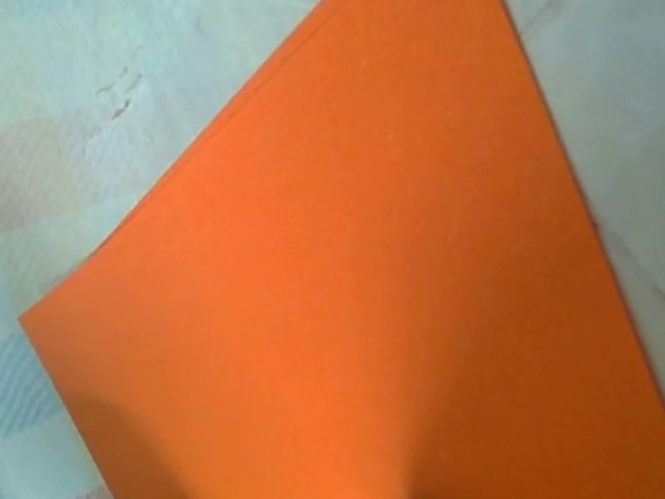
- So which is further, the surface at (505,181) or the surface at (338,485)?
- the surface at (338,485)
- Is it the case that the surface at (269,190) is closer to the camera than the surface at (58,431)? Yes or no?
- yes
- Please tell me the depth of the surface at (444,192) as seen from the camera.
- 6.8 cm
- Is the surface at (254,54) less than 5 cm out from the lens? Yes or no?
- no
- what's the real distance the surface at (269,190) to the surface at (505,181)
- 4.0 cm
- Is the surface at (406,258) more than 4 cm from where the picture was taken? Yes or no?
- yes
